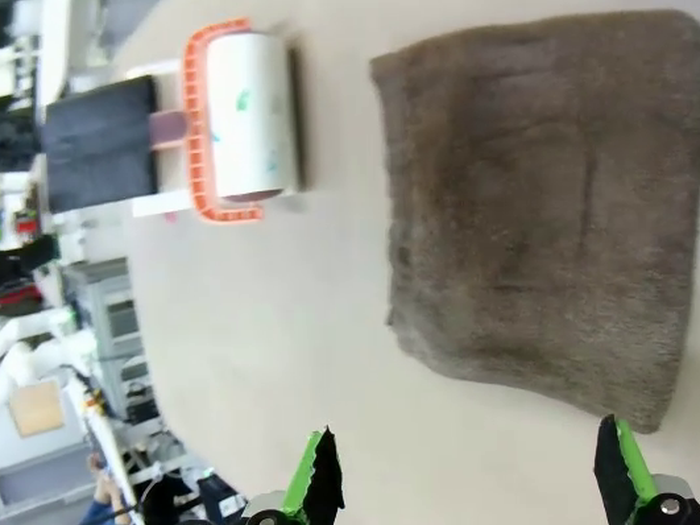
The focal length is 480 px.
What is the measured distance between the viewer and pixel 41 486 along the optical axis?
13.067 feet

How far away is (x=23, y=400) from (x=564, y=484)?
301.8 centimetres

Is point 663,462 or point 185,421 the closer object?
point 663,462

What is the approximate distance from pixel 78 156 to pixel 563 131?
277 millimetres

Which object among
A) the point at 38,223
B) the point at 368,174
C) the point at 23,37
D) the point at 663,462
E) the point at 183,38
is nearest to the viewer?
the point at 663,462

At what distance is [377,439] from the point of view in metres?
0.307

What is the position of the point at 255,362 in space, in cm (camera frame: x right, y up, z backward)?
(-8.5, -8.8, -41.8)

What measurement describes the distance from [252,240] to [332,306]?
0.105 meters

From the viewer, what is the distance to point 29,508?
12.071 ft

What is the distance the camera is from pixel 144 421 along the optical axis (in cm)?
191.2

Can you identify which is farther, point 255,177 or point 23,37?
point 23,37

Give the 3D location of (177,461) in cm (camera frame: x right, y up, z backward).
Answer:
(-79.9, -89.0, -197.0)

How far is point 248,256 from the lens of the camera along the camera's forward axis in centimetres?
39.2

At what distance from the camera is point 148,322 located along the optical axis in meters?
0.659

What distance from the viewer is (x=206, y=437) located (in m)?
0.567

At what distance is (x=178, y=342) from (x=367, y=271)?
14.49 inches

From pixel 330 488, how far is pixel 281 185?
8.50 inches

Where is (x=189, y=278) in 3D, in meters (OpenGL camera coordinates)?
(-0.174, -0.016, -0.500)

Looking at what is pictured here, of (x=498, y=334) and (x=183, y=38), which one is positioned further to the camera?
(x=183, y=38)

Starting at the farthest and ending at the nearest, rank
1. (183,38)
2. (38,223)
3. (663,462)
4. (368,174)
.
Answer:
(38,223), (183,38), (368,174), (663,462)

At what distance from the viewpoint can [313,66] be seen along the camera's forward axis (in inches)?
11.66

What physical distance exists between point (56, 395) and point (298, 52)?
2.904m

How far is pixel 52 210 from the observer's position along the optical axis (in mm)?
274
